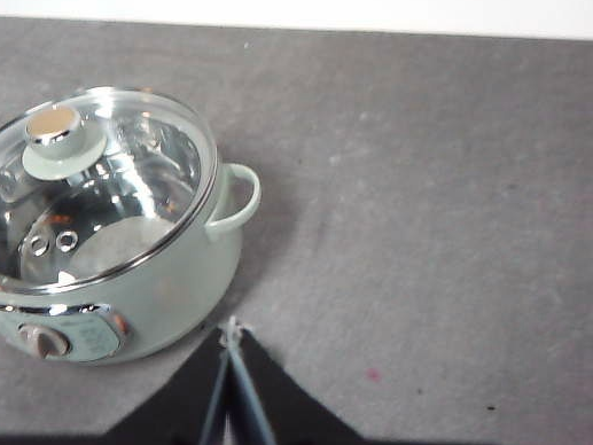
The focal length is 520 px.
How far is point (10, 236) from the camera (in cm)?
46.6
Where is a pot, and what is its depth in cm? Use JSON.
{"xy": [170, 291], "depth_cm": 40.7}
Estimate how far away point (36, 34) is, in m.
0.90
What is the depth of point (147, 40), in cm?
83.5
